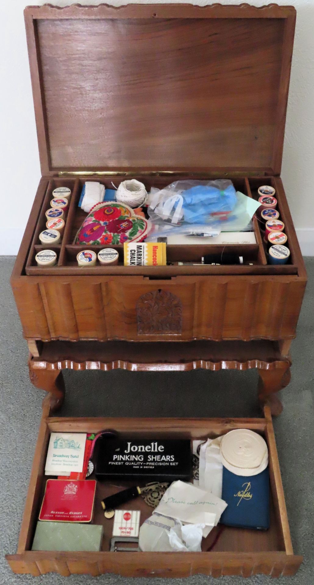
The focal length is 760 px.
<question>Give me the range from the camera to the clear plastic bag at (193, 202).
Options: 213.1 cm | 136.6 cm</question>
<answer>136.6 cm</answer>
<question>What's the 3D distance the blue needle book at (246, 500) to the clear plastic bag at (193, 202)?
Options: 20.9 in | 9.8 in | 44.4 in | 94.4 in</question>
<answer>20.9 in</answer>
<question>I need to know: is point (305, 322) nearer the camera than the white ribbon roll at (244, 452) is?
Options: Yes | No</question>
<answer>No</answer>
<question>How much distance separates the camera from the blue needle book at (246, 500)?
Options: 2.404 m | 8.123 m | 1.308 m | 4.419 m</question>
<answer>1.308 m</answer>
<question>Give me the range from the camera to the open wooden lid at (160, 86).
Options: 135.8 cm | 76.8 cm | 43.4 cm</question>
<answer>135.8 cm</answer>
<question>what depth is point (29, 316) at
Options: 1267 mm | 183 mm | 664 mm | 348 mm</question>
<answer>1267 mm</answer>
